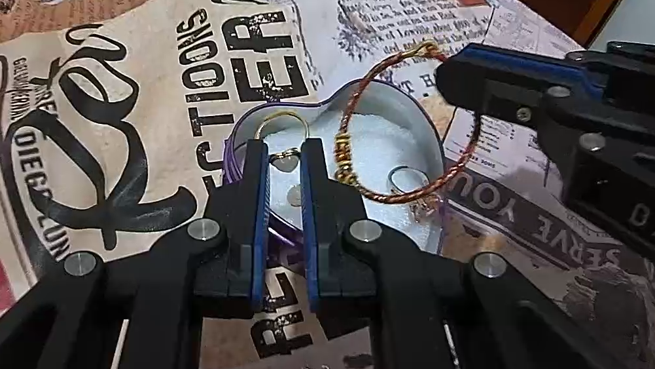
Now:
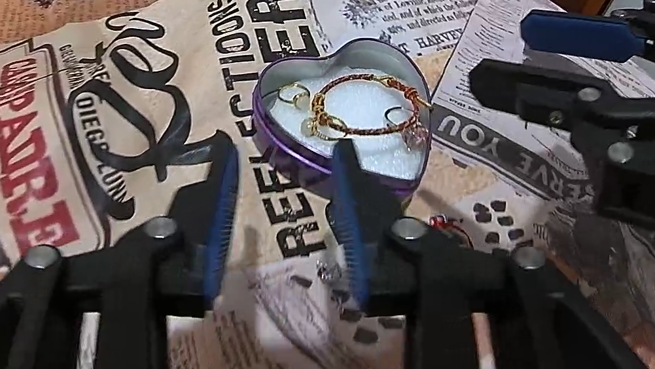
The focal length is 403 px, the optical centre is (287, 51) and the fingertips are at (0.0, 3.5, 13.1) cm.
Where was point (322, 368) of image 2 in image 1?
out of view
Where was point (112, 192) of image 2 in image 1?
[54, 251]
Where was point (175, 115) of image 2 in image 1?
[129, 164]
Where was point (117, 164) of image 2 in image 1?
[61, 217]
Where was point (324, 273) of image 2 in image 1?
out of view
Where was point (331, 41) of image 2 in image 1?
[322, 76]
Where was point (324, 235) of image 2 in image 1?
[310, 327]
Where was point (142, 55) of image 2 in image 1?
[98, 81]
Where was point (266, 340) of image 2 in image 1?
out of view
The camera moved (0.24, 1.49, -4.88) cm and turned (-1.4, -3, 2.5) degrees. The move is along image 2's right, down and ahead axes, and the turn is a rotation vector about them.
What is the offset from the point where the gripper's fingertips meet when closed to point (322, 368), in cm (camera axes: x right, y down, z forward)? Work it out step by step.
In image 1: out of view, so can't triangulate
Depth by eye: about 12.9 cm
Right of the camera: about 1.5 cm
Down from the camera: about 13.2 cm
Offset = (right, down, depth) - fingertips = (1.5, 13.2, 12.9) - (0.0, 3.5, 13.1) = (1.5, 9.7, -0.2) cm
Would closing now pinch that exact spot? no
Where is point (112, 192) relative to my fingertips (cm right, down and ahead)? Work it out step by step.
In image 1: (54, 251)
Lens distortion: too large to triangulate
Depth by eye: about 21.0 cm
Right of the camera: about -10.3 cm
Down from the camera: about 8.3 cm
Offset = (right, down, depth) - fingertips = (-10.3, 8.3, 21.0) - (0.0, 3.5, 13.1) = (-10.3, 4.8, 7.9) cm
Would closing now pinch that exact spot? no
